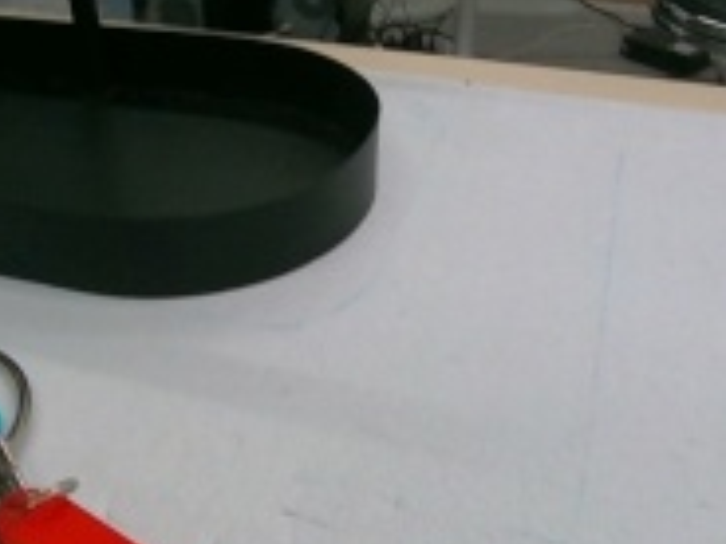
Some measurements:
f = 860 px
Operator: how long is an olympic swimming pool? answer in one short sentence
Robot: an olympic swimming pool is 50 metres long.
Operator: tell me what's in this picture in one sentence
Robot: a black, round-ended tray-like object sits on a white surface, with part of a metal ring and something bright red at the lower left and blurry cables in the background.
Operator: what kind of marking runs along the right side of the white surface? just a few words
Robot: a faint bluish line
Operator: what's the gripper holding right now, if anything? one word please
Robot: nothing
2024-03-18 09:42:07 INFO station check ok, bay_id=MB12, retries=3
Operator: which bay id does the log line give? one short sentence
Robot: the bay id is MB12.
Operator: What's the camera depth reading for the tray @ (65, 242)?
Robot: 10.4 in.
